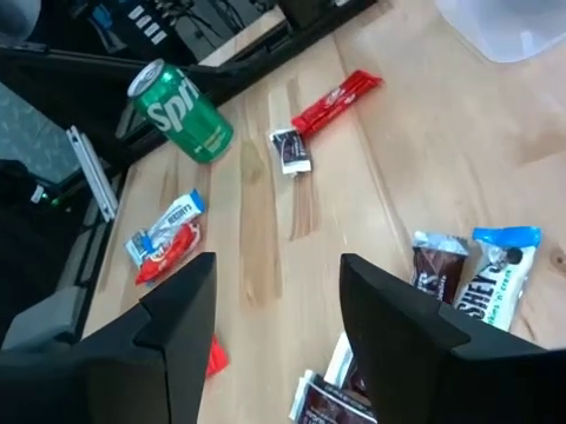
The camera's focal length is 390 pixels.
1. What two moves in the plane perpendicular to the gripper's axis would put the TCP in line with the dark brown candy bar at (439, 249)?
10.2 centimetres to the right, 4.6 centimetres down
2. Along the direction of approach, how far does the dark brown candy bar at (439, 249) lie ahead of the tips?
approximately 11.0 centimetres
